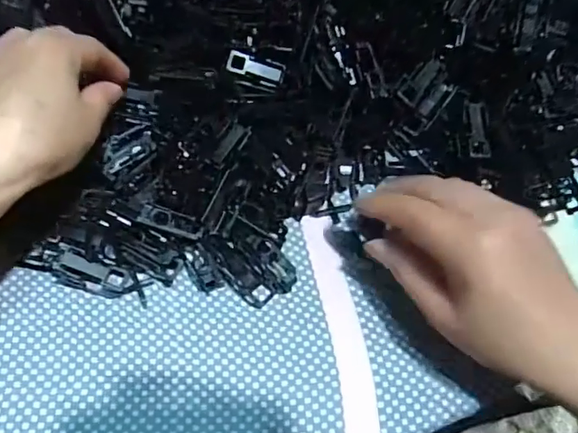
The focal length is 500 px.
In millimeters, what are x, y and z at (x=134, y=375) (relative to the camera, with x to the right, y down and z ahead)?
(-83, 86, 269)

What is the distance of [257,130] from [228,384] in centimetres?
16.0

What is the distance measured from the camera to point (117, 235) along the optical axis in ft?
0.966

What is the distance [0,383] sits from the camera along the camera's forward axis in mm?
262

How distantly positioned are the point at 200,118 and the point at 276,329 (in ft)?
0.468

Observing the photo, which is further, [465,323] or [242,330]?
[242,330]

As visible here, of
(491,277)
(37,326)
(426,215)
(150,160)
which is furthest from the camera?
(150,160)

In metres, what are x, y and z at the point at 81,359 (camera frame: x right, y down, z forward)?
(-0.113, 0.078, 0.271)

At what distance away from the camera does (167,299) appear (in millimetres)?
292

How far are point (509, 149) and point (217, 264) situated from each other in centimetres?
20.2

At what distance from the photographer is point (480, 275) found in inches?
8.91

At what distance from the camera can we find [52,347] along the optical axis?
273mm

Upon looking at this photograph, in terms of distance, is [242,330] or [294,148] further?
[294,148]

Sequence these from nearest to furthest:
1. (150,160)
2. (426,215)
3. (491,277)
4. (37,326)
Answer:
(491,277) → (426,215) → (37,326) → (150,160)

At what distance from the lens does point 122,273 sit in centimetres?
29.1

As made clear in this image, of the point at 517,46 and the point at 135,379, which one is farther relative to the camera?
the point at 517,46

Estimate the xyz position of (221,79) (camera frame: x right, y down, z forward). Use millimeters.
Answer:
(-44, -90, 329)

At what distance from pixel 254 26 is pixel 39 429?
0.878 ft

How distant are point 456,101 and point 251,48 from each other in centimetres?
13.8

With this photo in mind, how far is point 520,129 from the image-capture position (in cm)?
33.1

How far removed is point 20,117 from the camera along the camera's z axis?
229 mm

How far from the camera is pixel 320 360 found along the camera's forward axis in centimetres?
28.3
